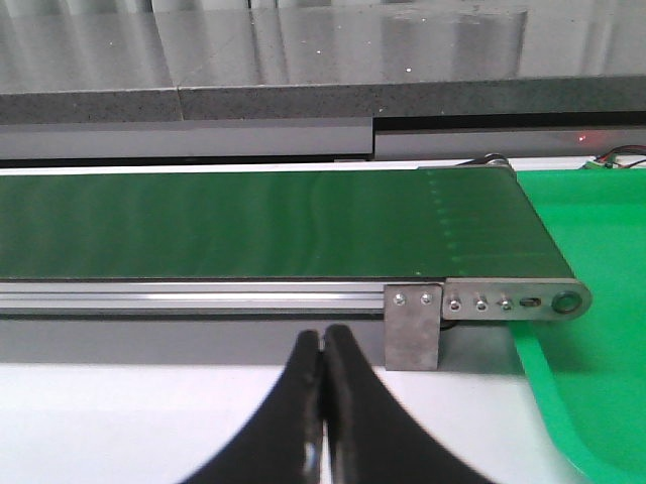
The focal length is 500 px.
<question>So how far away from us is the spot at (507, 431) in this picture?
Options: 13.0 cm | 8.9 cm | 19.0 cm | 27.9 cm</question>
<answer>27.9 cm</answer>
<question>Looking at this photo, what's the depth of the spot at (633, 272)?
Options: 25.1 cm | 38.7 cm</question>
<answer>38.7 cm</answer>
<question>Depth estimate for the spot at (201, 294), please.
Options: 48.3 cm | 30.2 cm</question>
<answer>30.2 cm</answer>
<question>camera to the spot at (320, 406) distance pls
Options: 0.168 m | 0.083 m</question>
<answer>0.083 m</answer>
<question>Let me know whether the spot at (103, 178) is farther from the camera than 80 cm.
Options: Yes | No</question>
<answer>No</answer>
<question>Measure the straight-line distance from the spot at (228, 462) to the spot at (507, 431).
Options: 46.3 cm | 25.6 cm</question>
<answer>25.6 cm</answer>
